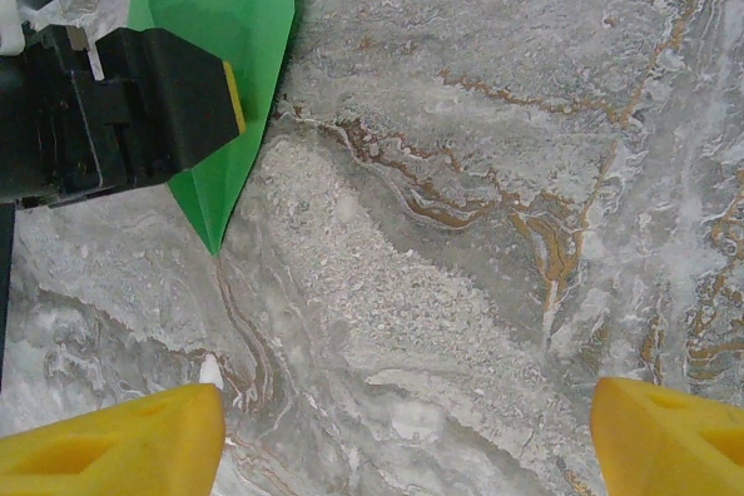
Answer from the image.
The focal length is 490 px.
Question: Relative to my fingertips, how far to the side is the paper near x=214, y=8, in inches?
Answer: Approximately 3.9 inches to the left.

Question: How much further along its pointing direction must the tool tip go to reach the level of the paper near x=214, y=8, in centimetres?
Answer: 21.3 centimetres in the pointing direction.

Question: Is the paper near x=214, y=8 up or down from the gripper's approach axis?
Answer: You'd move up.

